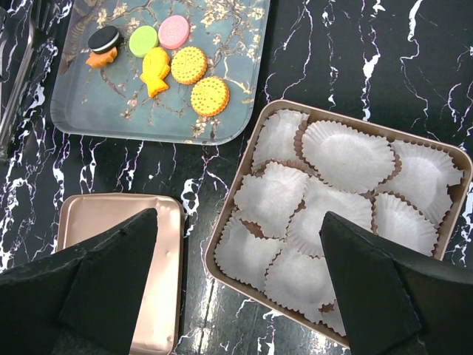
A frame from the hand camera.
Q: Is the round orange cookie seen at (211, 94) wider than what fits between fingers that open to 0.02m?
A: Yep
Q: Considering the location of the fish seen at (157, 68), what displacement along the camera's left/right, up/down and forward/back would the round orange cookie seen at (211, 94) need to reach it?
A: Left: 0.071m / up: 0.040m / forward: 0.022m
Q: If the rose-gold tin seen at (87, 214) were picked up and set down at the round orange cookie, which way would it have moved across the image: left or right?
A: Right
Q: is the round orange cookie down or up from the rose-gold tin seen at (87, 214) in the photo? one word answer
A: Up
